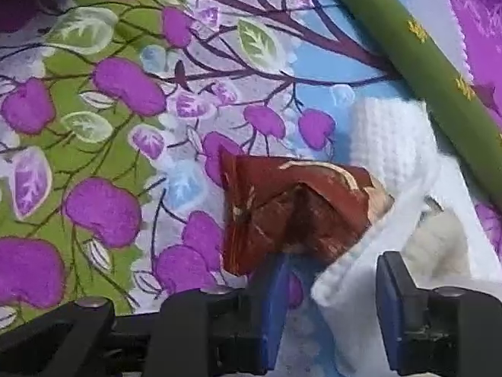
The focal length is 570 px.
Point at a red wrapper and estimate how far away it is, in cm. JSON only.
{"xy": [316, 209], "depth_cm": 17.7}
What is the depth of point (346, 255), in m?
0.172
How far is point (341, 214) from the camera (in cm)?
17.6
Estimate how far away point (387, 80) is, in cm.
29.3
